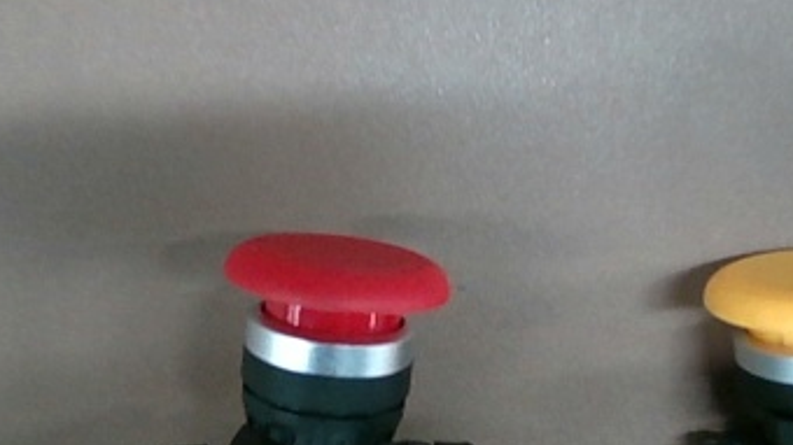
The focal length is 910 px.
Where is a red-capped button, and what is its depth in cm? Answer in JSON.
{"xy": [334, 287], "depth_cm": 15.1}
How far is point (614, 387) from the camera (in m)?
0.190
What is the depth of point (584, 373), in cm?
19.0
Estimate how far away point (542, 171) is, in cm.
18.6
